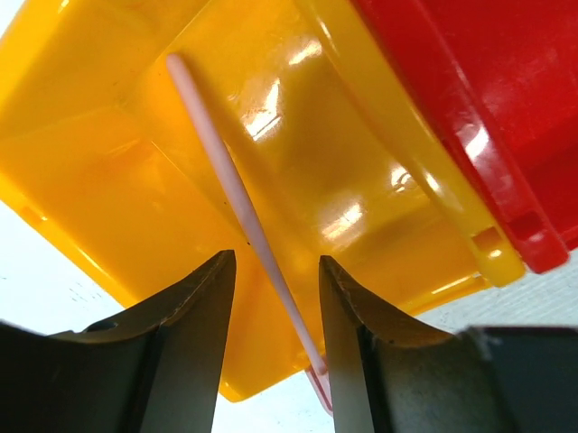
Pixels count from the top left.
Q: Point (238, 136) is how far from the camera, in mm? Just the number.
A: 171
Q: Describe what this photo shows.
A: A black two-fingered gripper is held over a glossy yellow-orange plastic bin, with a red one beside it on a pale surface. A long, thin, pinkish stick-like object runs across the yellow bin, with its lower end between the gripper's fingers.
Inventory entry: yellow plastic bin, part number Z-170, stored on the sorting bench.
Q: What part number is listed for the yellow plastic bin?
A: Part number Z-170.
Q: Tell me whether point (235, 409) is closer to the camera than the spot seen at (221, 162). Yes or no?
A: No
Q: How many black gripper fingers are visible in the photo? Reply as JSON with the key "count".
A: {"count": 2}
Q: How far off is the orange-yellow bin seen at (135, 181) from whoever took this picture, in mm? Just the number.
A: 160
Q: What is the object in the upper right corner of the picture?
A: It is a shiny red plastic container, only partly in view.
